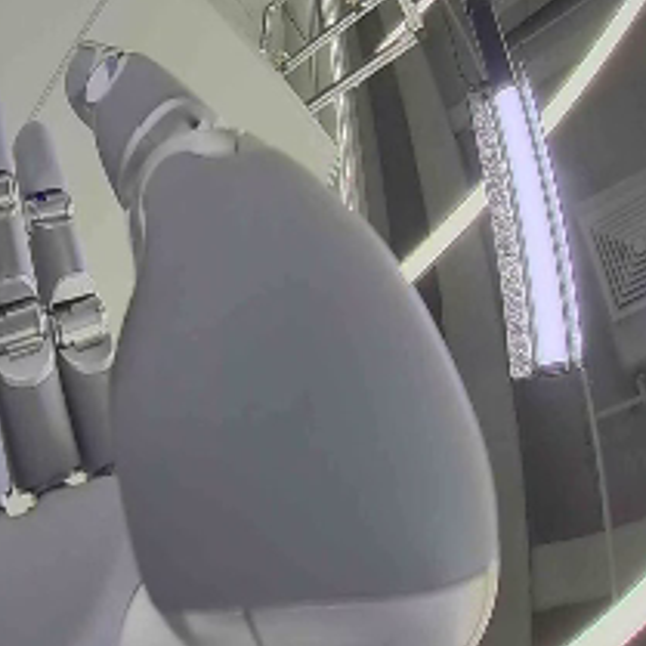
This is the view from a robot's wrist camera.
What's the as-the-crow-flies distance from point (x=455, y=140) to point (x=162, y=41) in feet?
roughly 6.8 ft

How far into the scene is point (x=304, y=128), counting from the camera in feet?
Maybe 4.7 ft.

I'd like to know how much farther point (x=499, y=409) is than point (x=63, y=23) from where the camera is. I need it in feet.
About 4.4 ft.

Judging from the image, how far is point (x=88, y=23) from point (x=276, y=106) in feet?
That's roughly 2.3 ft.

Has point (x=88, y=23) got more than 1 ft of space between it and the camera? (yes/no)
yes

between point (x=162, y=41) and point (x=455, y=140) which is further from camera
It's point (x=455, y=140).

How far back from the lens is point (x=276, y=106) in feet?
Roughly 4.5 ft from the viewpoint.

